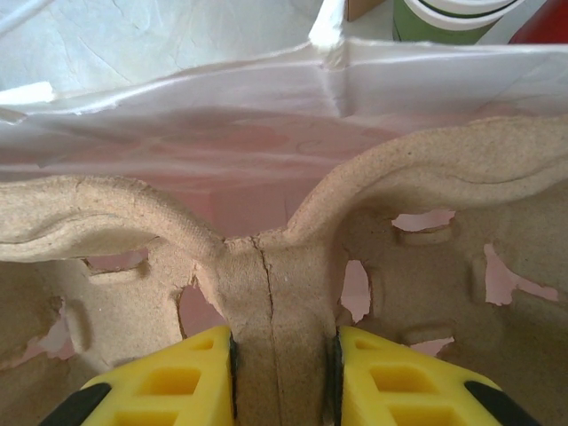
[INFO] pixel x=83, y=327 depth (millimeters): 118
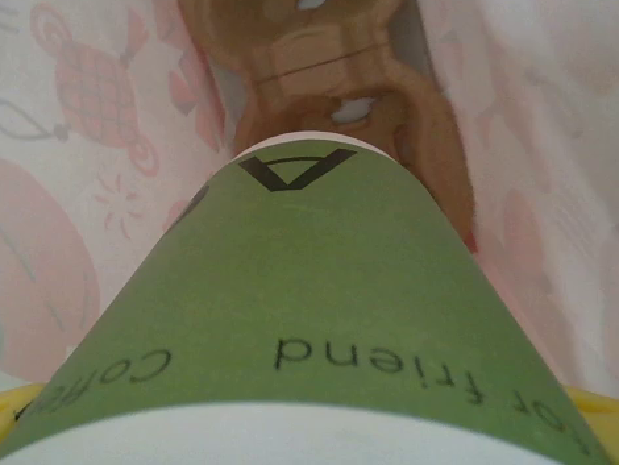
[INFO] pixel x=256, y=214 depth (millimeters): 82
